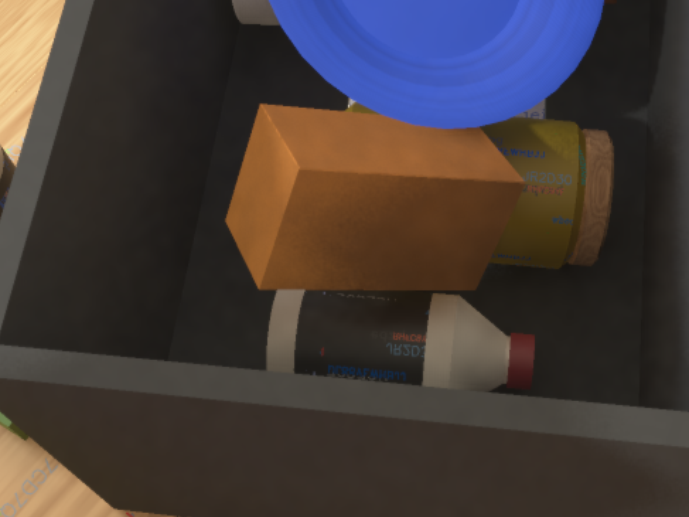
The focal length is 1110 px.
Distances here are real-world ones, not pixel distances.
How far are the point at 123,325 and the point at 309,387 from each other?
0.633 feet

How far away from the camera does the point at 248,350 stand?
2.148 ft

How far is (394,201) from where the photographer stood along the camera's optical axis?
507 millimetres

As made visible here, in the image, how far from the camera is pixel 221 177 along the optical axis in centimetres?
70.9

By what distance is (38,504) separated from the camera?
2.059 ft

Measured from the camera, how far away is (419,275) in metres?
0.545

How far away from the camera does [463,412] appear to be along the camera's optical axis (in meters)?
0.401

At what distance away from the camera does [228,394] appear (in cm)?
41.2

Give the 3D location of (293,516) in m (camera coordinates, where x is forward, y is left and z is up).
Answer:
(0.577, 0.027, -0.135)

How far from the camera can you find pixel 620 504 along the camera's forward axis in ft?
1.540

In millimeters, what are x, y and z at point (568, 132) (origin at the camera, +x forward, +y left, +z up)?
(607, -123, 69)

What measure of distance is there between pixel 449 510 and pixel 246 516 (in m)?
0.127

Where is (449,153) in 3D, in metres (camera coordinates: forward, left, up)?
(0.531, -0.050, 0.050)

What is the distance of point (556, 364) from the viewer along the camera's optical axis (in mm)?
633
